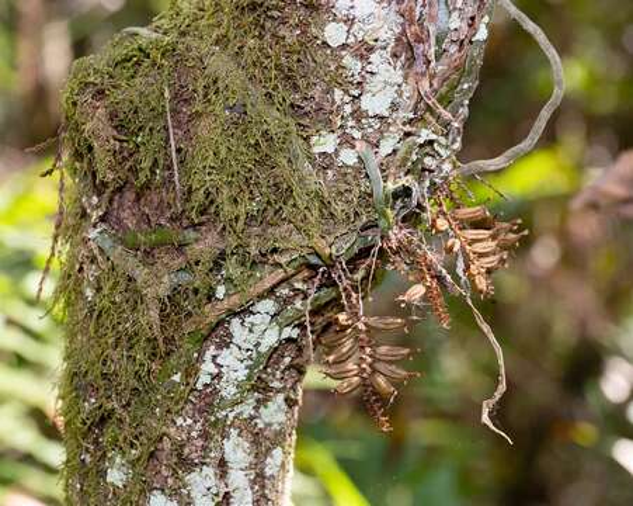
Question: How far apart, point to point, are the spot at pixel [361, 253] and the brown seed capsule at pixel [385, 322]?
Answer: In the real scene, the spot at pixel [361, 253] and the brown seed capsule at pixel [385, 322] are separated by 1.6cm, point to point.

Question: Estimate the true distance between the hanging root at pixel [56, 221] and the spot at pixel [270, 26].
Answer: A string stretched from the hanging root at pixel [56, 221] to the spot at pixel [270, 26] would measure 7.1cm.

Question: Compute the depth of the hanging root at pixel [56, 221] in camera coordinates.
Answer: In camera coordinates, the hanging root at pixel [56, 221] has a depth of 33.3cm.

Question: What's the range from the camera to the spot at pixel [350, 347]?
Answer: The spot at pixel [350, 347] lies at roughly 30.9cm from the camera.

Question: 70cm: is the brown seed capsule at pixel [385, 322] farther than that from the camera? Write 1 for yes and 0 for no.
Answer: 0

